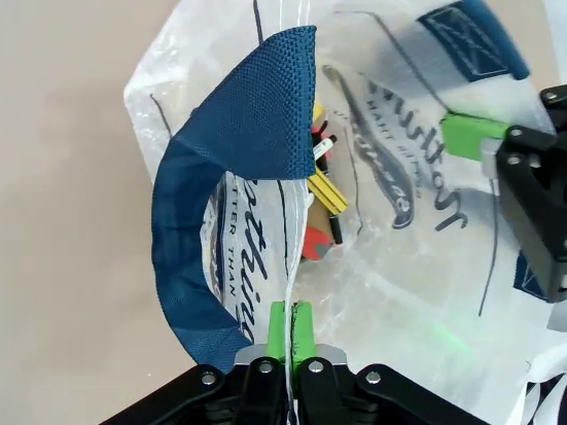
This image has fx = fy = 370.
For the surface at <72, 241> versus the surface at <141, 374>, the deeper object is the surface at <141, 374>.
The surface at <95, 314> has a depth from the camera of 35.8 cm.
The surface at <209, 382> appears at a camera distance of 9.4 cm.
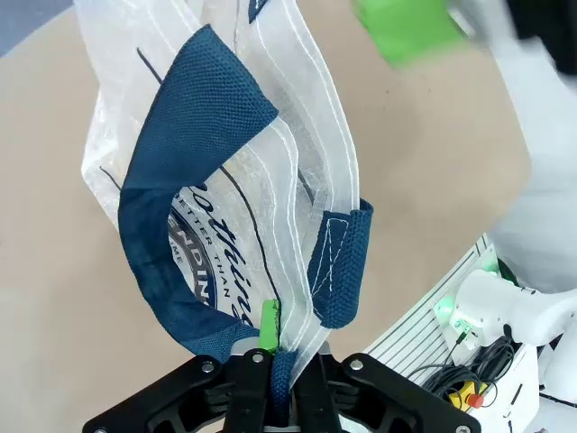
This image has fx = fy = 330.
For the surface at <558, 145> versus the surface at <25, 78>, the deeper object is the surface at <558, 145>.
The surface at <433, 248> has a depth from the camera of 47.2 cm.
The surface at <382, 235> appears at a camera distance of 43.7 cm.
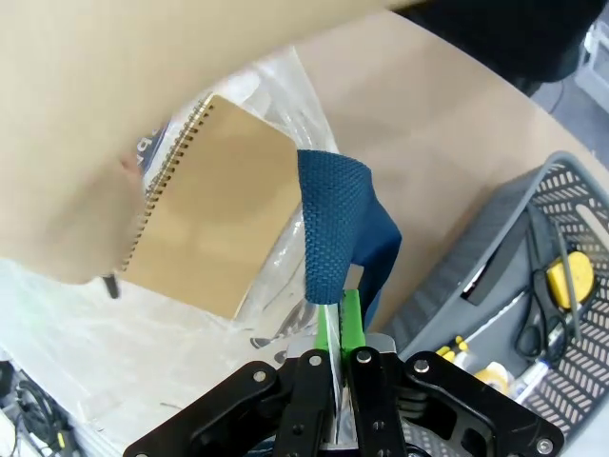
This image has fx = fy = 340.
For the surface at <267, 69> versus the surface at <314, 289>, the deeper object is the surface at <267, 69>.
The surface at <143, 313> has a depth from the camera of 39.2 cm.
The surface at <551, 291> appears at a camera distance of 32.7 cm.
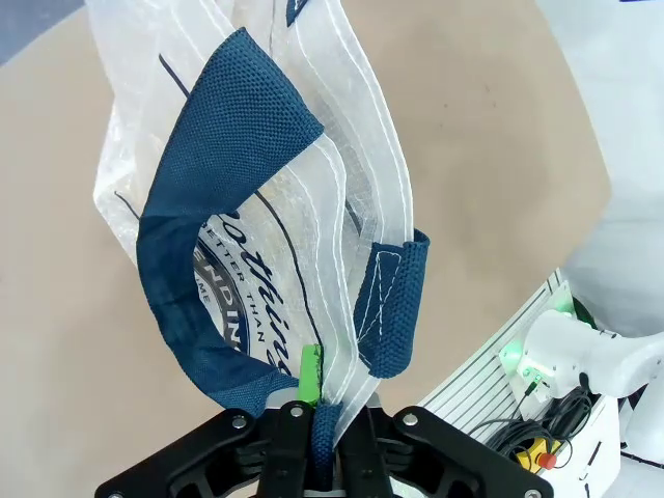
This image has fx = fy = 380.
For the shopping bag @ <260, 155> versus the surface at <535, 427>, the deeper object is the surface at <535, 427>.
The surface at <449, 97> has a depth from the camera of 41.8 cm.
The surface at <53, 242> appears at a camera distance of 29.6 cm.
